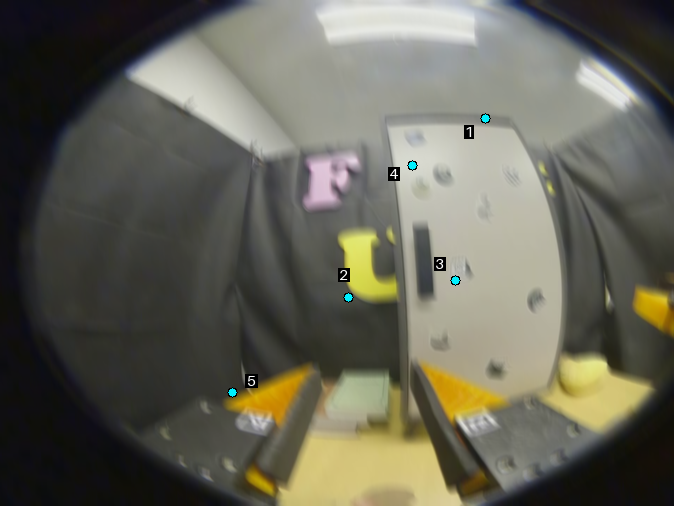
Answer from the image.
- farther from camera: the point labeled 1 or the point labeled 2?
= point labeled 2
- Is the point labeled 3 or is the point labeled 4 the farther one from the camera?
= point labeled 4
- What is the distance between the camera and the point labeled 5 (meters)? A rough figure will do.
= 0.77
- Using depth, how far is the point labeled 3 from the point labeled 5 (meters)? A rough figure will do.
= 1.07
